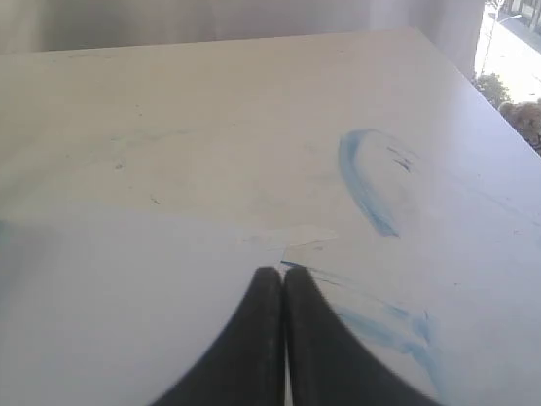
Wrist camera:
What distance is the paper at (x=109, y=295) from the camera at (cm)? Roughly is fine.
32
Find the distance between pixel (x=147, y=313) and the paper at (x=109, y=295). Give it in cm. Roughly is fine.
3
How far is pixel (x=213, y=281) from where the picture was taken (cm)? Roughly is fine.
33
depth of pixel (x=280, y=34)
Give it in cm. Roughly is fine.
76
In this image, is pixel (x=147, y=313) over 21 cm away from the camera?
Yep.
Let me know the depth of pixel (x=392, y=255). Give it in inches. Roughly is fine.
13
